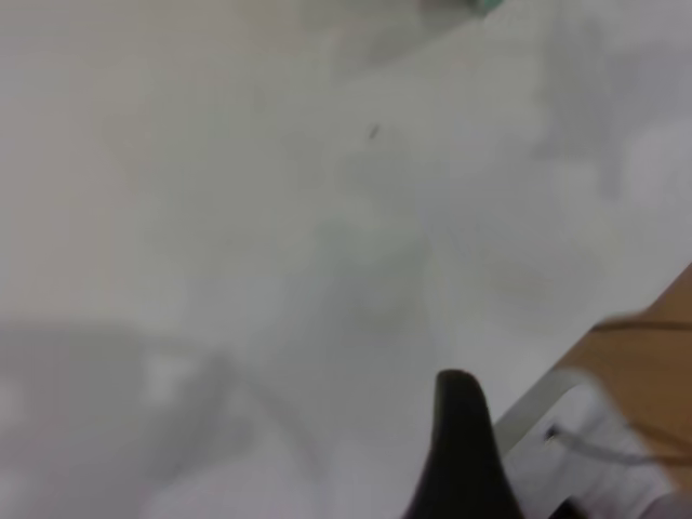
Seen from the camera, the spot at x=79, y=26 lies at a depth of 43 cm.
The distance from the camera to the spot at x=159, y=225 is 44 cm.
The camera's distance to the spot at x=216, y=132 comes out to 46 cm.
The range from the camera to the spot at x=318, y=145 is 48 cm.
